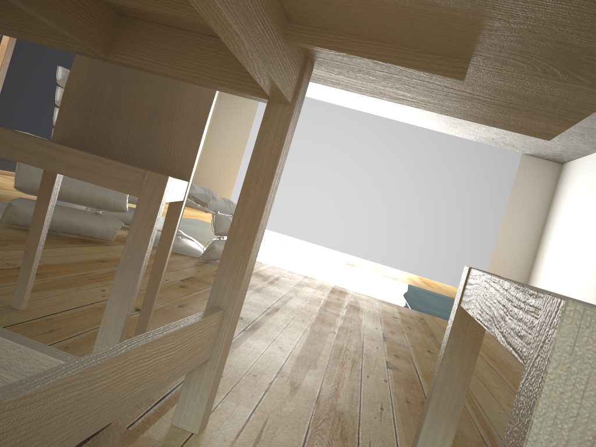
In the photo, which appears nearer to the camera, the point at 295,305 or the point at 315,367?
the point at 315,367

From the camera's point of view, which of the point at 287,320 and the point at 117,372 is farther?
the point at 287,320

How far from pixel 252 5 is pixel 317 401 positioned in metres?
1.00

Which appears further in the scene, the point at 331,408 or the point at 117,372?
the point at 331,408

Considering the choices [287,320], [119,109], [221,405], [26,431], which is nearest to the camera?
[26,431]

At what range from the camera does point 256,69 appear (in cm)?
77

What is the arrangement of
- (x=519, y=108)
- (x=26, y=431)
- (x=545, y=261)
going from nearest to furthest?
1. (x=26, y=431)
2. (x=519, y=108)
3. (x=545, y=261)

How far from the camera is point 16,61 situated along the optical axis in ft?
14.9

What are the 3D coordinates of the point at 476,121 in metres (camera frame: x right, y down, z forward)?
(0.36, -0.17, 1.04)

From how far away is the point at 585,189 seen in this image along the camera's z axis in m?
7.25

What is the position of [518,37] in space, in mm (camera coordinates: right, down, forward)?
(266, -205, 621)

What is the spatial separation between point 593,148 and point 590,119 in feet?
4.29

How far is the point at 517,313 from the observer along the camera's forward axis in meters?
0.38

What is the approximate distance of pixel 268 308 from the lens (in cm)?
227

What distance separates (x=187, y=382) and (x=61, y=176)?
673 millimetres

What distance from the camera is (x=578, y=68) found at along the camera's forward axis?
2.16ft

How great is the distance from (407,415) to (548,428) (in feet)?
3.95

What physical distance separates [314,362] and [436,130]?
301 inches

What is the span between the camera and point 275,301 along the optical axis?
2.50 metres

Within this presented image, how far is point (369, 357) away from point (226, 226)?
4.64 feet

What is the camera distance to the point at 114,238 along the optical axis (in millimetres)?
2734

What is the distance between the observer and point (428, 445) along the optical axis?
2.11 ft

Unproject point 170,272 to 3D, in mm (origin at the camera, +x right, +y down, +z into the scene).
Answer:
(-599, 305, 2430)
